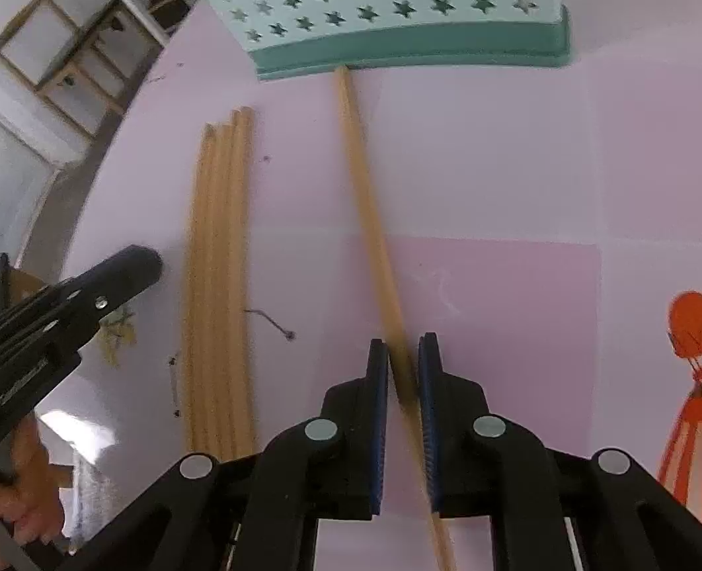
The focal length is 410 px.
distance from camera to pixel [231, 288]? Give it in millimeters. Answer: That's 166 millimeters.
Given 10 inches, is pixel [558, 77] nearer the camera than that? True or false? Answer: True
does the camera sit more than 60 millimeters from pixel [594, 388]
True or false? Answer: True
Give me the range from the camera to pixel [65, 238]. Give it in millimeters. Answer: Roughly 1238 millimeters from the viewpoint.
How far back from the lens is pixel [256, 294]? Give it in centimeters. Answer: That's 16.0 centimeters.
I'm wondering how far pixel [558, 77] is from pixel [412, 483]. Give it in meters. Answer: Roughly 0.164 meters.
